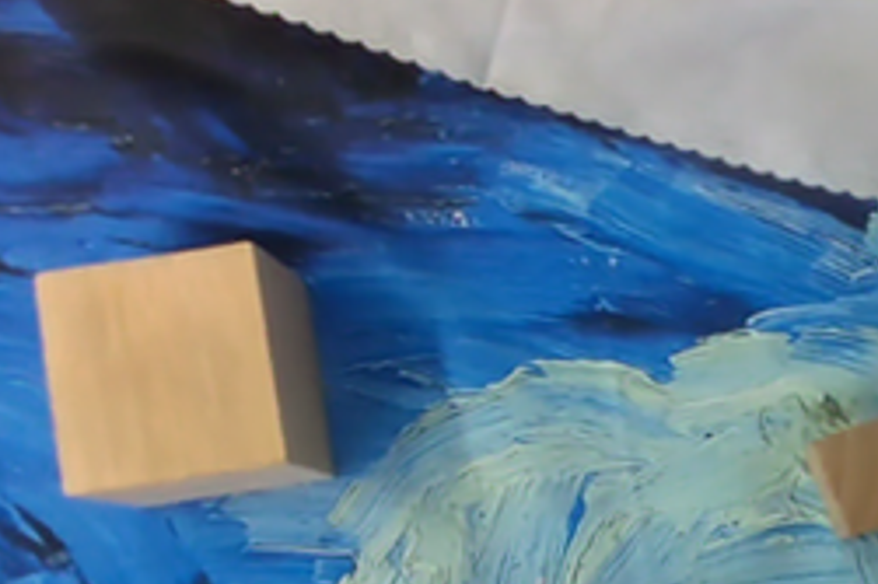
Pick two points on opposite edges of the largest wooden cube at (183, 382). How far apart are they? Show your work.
Real size: about 6.3 cm
Edge pixels: (166, 257), (200, 496)
Size in the image = sqrt((200 - 166)^2 + (496 - 257)^2) = 241 px
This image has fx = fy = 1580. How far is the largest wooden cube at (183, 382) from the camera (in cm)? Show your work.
Distance = focal length * real size / size in the image = 1580 * 6.3 / 241 = 41.3 cm
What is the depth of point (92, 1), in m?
0.466
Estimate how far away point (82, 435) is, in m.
0.411
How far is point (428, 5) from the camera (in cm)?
45.3
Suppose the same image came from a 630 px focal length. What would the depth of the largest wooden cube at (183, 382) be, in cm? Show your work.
Distance = focal length * real size / size in the image = 630 * 6.3 / 241 = 16.5 cm
